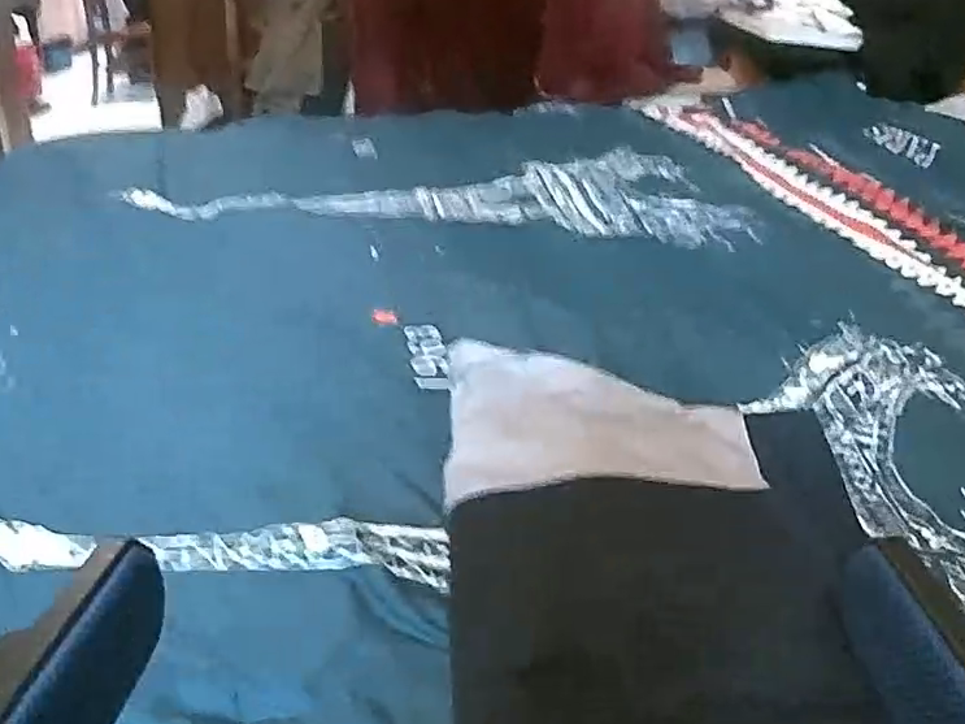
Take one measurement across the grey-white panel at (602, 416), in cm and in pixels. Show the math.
Physical span ≈ 21.0 cm
Edge pixels: (451, 425), (737, 409)
Span in the image = √((737 - 451)² + (425 - 409)²) = 286 px
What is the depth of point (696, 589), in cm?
42.1
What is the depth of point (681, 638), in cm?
39.4
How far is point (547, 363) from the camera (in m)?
0.592
